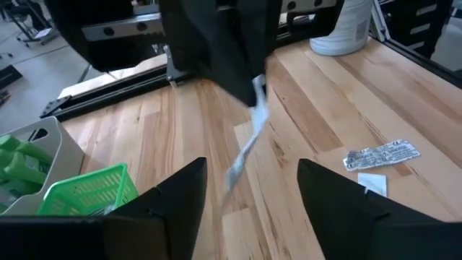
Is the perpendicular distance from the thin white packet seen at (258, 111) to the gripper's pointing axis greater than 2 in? Nope
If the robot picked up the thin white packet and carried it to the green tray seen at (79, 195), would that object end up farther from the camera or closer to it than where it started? Farther
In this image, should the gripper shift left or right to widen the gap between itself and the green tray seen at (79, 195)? Right
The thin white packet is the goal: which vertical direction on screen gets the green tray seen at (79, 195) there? Up
